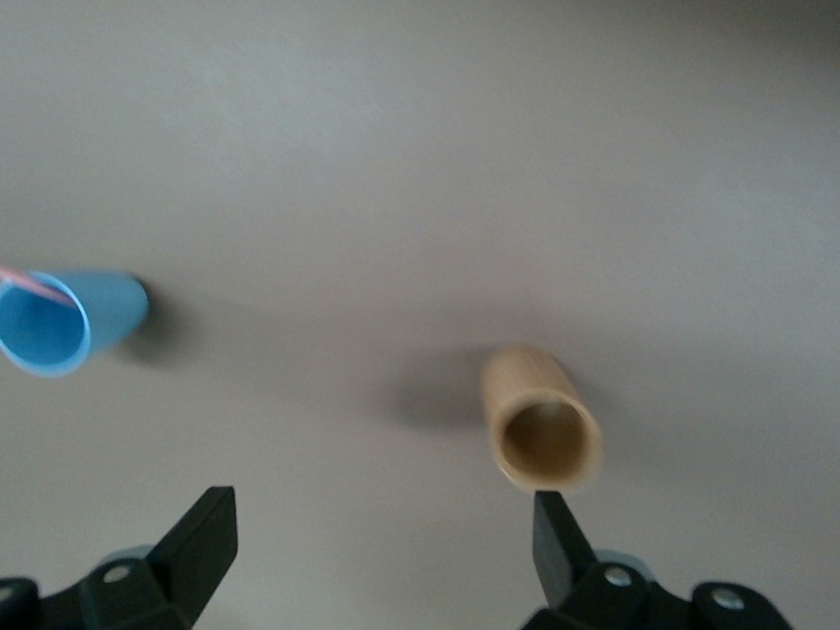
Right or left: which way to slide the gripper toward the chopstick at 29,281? left
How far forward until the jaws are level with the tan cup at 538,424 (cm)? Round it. 31 centimeters
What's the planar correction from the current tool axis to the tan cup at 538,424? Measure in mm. right by 123 millimeters and down by 79 millimeters
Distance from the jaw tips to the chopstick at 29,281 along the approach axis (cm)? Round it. 24 centimeters
